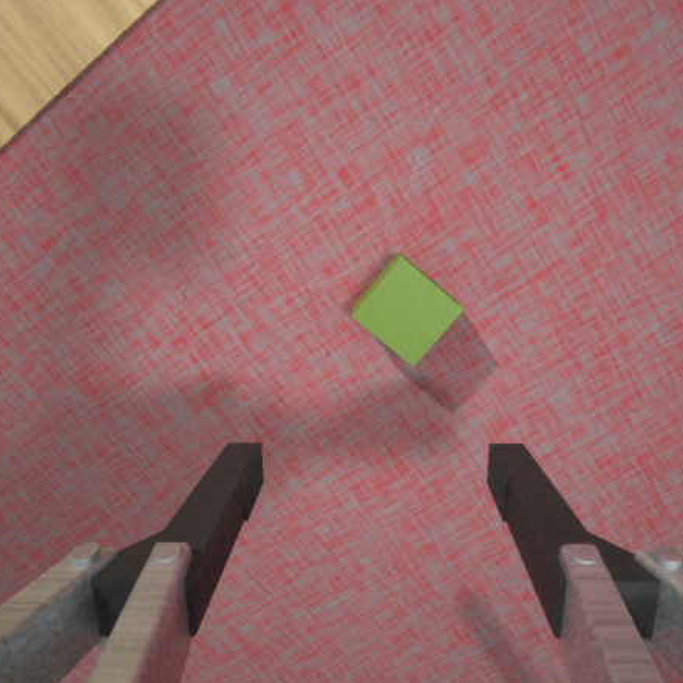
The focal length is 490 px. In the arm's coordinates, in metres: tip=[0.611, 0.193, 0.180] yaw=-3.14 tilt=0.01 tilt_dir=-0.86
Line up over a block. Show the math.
Block: at (407, 309)
Going straight down, the gripper lands at: (376, 364)
Offset right in the image ≈ 0.012 m
Offset up in the image ≈ 0.030 m
Image right, in the arm's axes = (cos(yaw), sin(yaw)) = (cos(-3.14), sin(-3.14)) = (-1.000, -0.002)
Image up, in the arm's axes = (-sin(yaw), cos(yaw)) = (0.002, -1.000)
Move = offset right × image right + offset up × image up = 0.012 × (-1.000, -0.002) + 0.030 × (0.002, -1.000) = (-0.012, -0.030) m
Target = tip + move = (0.611, 0.193) + (-0.012, -0.030) = (0.599, 0.163) m
Length of the move = √((-0.012)² + (-0.030)²) = 0.032 m
Already lined up (within 0.02 m)? 0.032 ≥ 0.02, so no
